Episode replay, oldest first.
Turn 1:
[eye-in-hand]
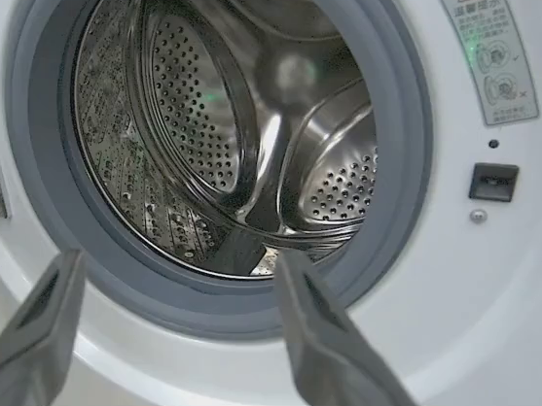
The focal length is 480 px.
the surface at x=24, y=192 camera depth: 42.0 cm
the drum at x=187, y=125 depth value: 72.3 cm
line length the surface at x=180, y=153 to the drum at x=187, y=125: 4.4 cm
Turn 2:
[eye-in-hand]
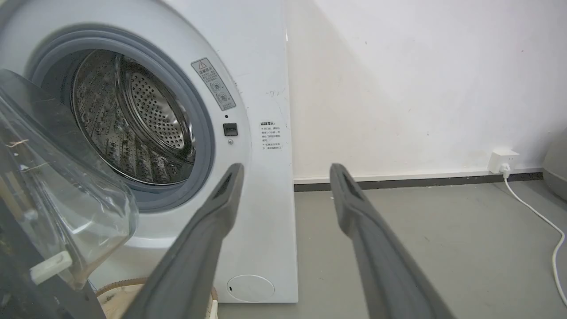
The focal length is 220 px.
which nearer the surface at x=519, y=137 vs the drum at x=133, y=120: the drum at x=133, y=120
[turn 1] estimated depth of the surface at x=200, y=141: 73.4 cm
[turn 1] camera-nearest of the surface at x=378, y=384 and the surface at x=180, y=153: the surface at x=378, y=384
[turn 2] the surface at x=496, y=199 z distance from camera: 85.2 cm
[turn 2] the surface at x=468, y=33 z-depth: 68.2 cm
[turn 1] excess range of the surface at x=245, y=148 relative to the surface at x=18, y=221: 30.5 cm
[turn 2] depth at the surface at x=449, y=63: 72.5 cm
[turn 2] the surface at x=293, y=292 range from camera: 51.6 cm
